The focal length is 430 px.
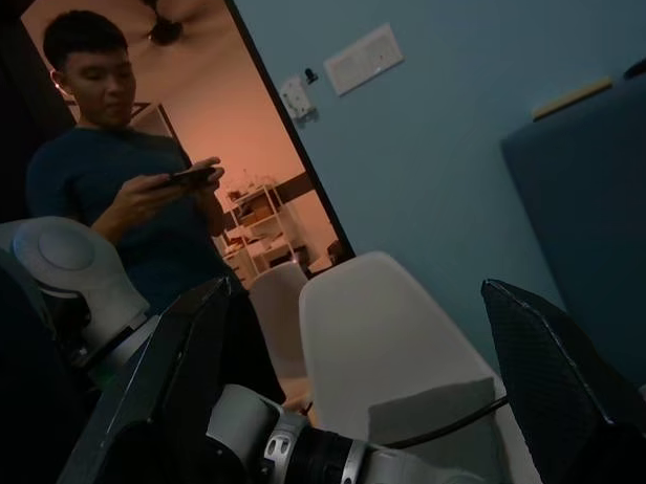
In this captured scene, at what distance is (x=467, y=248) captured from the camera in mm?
943

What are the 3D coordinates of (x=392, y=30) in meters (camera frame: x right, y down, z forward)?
(0.148, -0.447, 0.890)

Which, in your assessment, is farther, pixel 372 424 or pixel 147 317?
pixel 372 424

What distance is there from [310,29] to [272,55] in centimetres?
10.8

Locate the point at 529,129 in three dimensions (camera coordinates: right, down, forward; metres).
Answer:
(0.405, -0.222, 0.829)

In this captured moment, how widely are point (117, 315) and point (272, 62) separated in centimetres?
84.4

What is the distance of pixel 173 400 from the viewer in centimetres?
7.3

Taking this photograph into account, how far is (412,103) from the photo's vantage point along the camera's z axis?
2.986ft

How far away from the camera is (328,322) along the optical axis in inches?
34.14

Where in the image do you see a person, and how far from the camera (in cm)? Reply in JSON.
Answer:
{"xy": [123, 198], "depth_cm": 85.6}

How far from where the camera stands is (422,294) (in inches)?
34.22

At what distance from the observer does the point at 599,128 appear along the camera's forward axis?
787 millimetres

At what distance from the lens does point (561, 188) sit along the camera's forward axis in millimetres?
807

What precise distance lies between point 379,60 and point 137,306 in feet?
2.599

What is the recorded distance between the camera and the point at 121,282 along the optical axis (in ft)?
0.996

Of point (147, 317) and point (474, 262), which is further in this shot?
point (474, 262)

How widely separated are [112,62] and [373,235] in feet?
2.346

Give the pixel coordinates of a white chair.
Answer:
[392, 344]

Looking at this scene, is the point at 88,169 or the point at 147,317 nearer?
the point at 147,317
